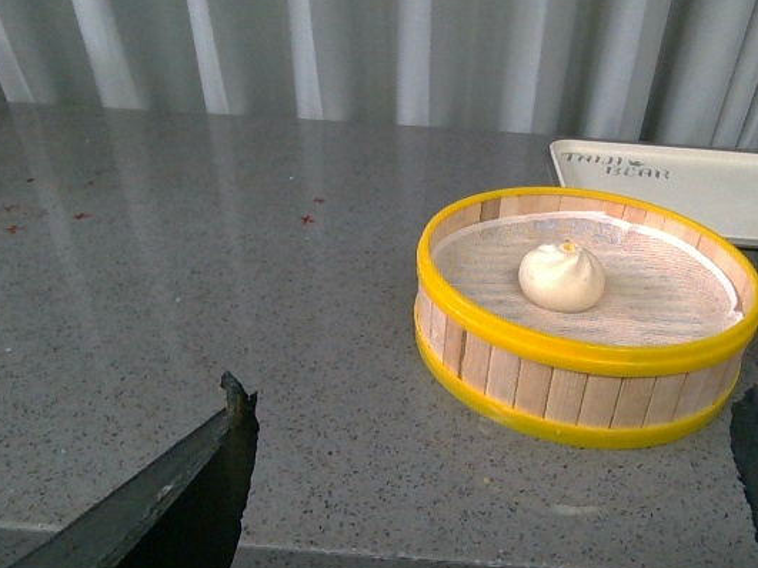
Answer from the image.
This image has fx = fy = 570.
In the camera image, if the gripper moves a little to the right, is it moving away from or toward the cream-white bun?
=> toward
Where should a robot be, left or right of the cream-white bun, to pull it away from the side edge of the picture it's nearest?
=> left
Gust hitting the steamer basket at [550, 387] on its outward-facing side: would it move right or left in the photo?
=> left
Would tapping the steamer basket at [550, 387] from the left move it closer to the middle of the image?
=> no
